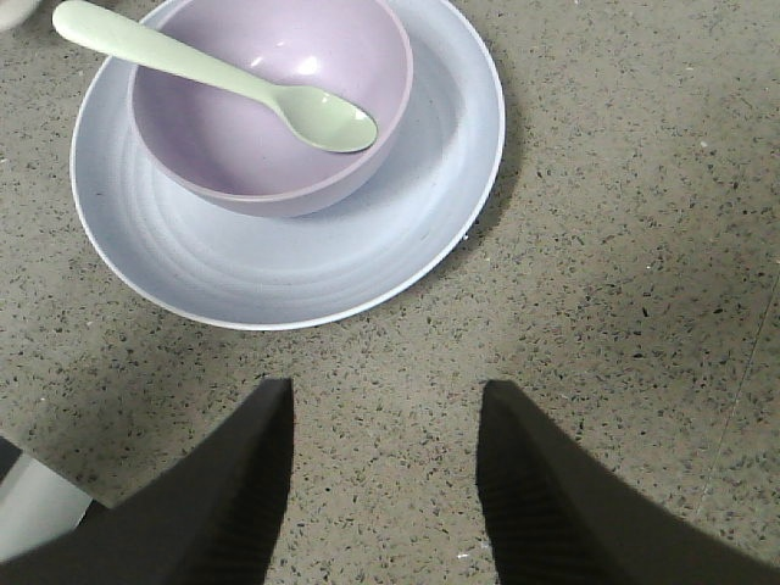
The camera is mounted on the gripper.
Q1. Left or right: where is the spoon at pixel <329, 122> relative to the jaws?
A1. left

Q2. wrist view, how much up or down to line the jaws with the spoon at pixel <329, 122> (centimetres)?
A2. up by 3.0

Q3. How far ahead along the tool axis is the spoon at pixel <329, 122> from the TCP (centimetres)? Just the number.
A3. 23.1

